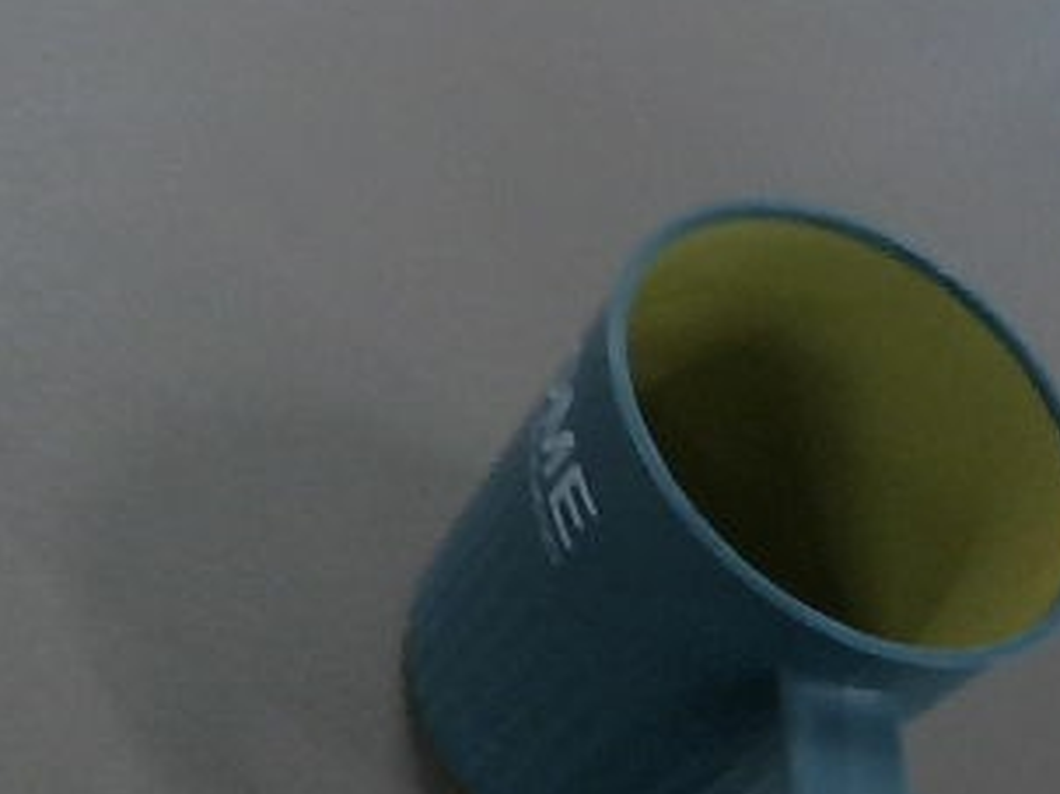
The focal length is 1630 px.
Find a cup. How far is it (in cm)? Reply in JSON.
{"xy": [746, 575], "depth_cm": 21.5}
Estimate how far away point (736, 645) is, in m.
0.22
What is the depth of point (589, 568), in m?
0.24
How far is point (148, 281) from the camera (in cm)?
33.8
